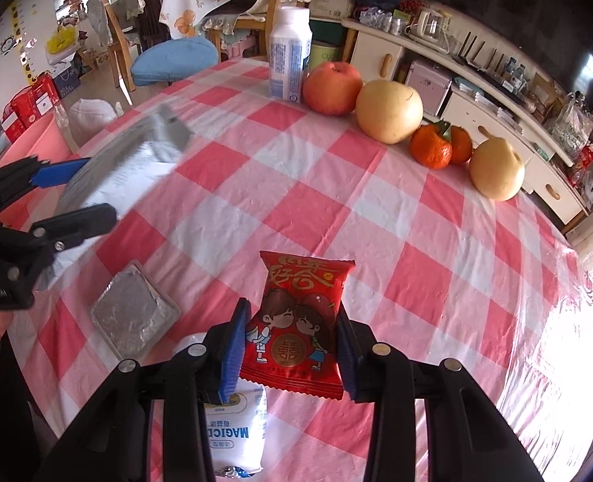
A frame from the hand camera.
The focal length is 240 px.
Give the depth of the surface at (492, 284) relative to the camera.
18.5 cm

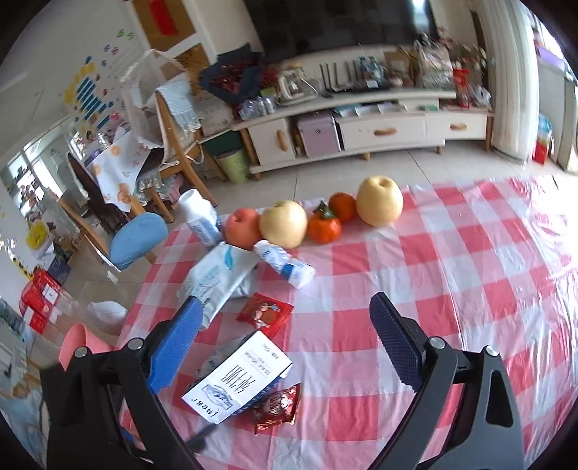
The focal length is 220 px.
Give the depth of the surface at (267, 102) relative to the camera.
113.1 cm

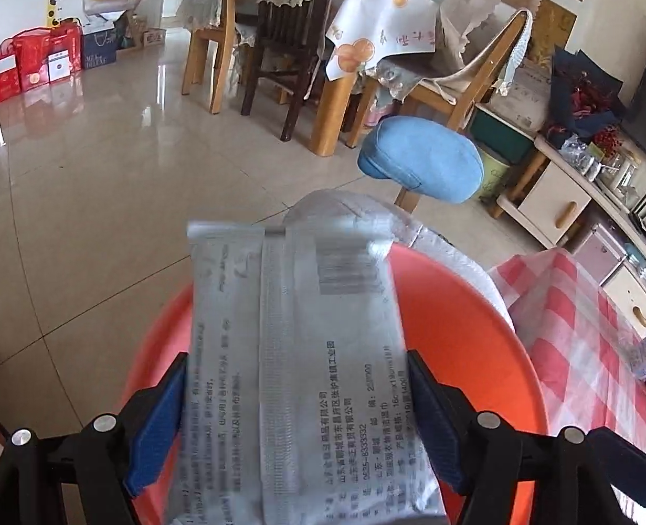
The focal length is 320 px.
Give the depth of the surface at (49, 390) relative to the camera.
46.0 cm

